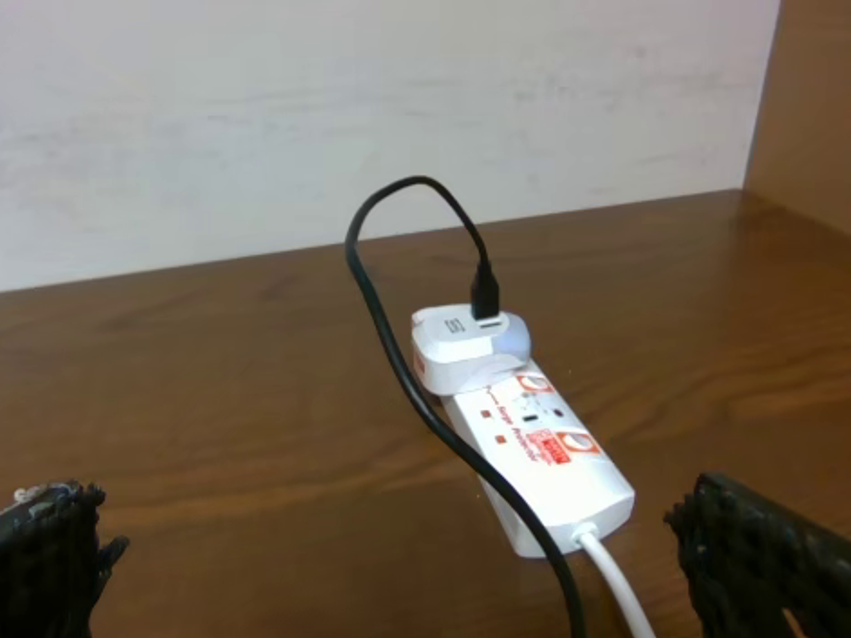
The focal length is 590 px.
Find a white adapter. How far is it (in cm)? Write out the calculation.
Location: (472, 351)
Edge pixels: (415, 352), (530, 344)
Span in pixels = sqrt((530 - 415)**2 + (352 - 344)**2) = 115 px
True span ~ 7.1 cm
Depth = focal length * true span / span in pixels = 590 * 7.1 / 115 = 36.4 cm
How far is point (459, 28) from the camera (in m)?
0.542
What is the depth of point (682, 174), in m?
0.660
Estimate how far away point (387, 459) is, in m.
0.339
